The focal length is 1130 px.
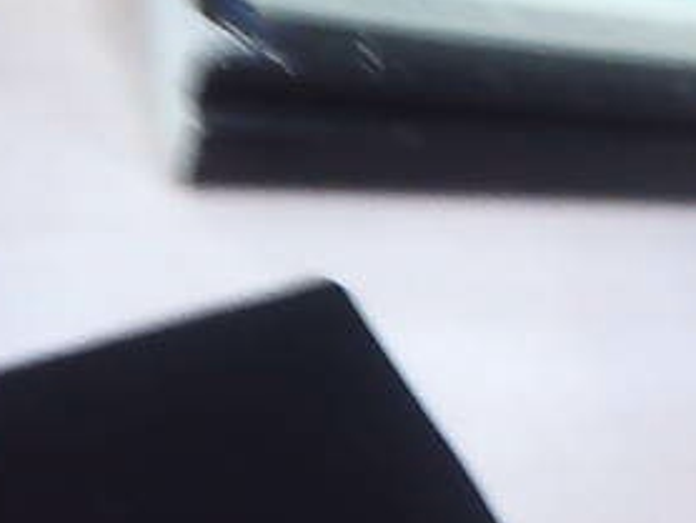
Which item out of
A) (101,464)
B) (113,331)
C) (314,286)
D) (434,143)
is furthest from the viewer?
(434,143)

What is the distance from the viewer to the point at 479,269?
1.270 ft

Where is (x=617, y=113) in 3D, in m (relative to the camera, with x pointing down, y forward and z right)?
(-0.055, 0.410, 0.099)

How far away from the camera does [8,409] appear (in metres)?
0.31

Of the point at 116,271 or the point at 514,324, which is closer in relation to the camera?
the point at 116,271

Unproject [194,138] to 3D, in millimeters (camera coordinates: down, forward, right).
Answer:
(-39, 362, -48)

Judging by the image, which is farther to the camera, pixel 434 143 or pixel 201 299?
pixel 434 143

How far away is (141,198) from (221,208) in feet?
0.08

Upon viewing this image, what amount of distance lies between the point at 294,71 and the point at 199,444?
0.12 metres

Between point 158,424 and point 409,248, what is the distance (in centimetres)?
11.1

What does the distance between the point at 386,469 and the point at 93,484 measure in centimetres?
7.8

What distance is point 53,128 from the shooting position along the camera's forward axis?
0.38 m

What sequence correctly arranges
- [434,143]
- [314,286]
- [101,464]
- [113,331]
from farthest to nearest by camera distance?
[434,143], [314,286], [113,331], [101,464]

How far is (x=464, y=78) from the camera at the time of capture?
0.38 m

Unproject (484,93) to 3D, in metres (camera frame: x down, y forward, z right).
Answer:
(-0.058, 0.388, 0.047)

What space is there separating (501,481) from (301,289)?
85mm

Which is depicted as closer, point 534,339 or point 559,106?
point 534,339

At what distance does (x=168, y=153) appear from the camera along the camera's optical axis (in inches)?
15.01

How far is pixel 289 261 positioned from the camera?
36.7 cm

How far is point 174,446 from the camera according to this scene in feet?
1.02

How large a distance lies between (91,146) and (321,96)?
2.98 inches

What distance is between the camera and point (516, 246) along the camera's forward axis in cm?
40.0

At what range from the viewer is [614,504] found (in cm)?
33.8
